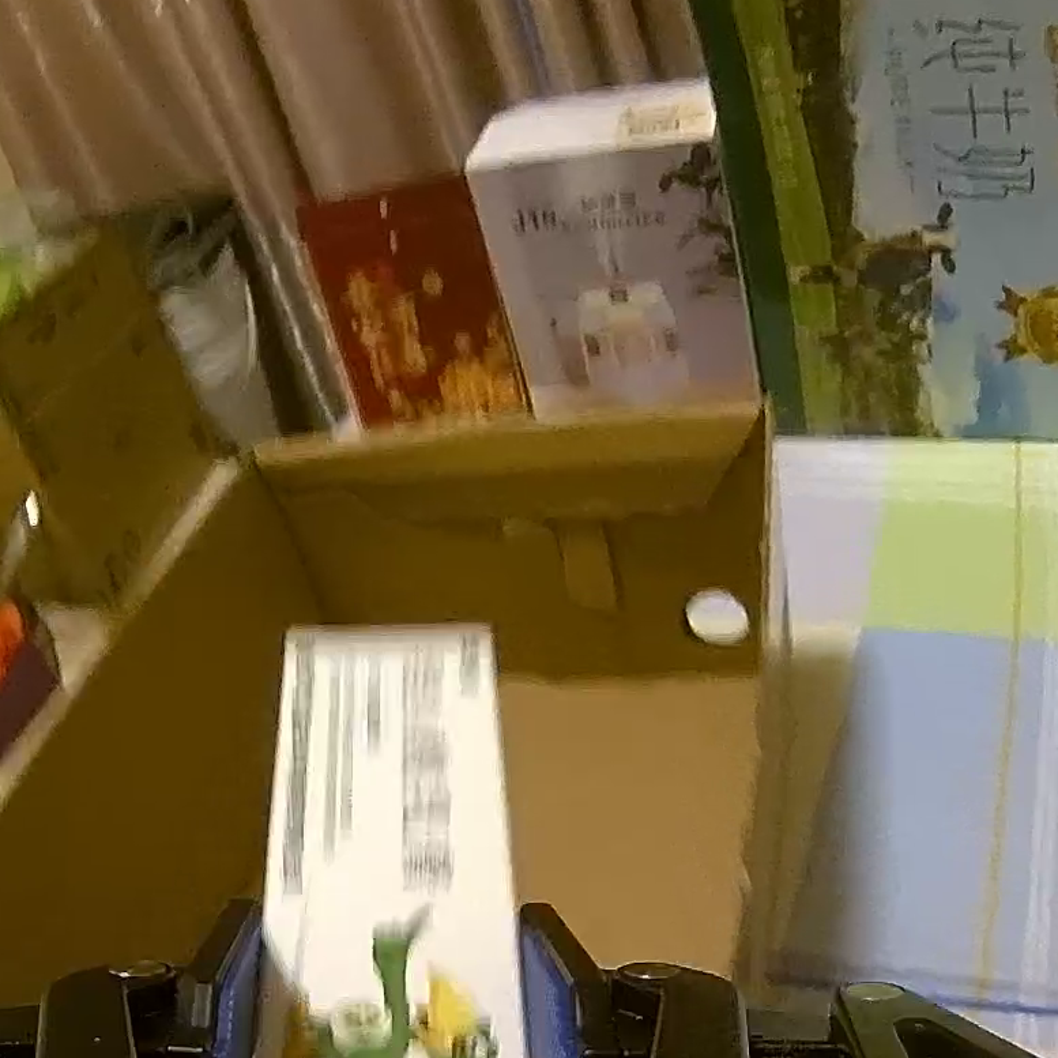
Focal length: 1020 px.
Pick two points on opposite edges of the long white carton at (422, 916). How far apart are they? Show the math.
Physical size ≈ 3.3 cm
Opposite edges: (265, 920), (514, 914)
Apparent size = sqrt((514 - 265)^2 + (920 - 914)^2) = 249 px
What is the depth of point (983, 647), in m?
0.380
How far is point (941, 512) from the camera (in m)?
0.447
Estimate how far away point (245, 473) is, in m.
0.407
